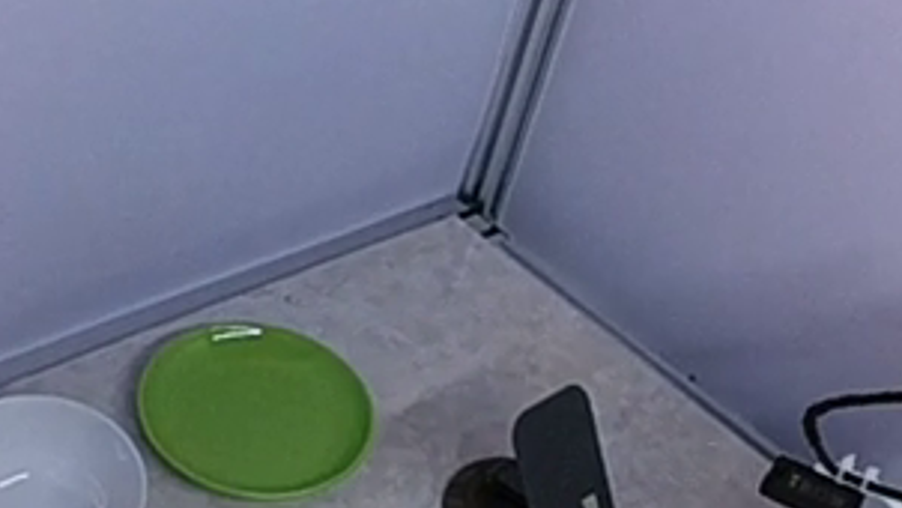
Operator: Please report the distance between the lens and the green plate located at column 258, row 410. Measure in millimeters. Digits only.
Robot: 658
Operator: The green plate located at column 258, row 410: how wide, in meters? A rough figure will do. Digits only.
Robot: 0.15
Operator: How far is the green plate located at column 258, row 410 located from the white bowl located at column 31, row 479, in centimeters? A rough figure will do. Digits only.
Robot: 16
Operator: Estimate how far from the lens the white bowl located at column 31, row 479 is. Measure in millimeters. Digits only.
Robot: 532
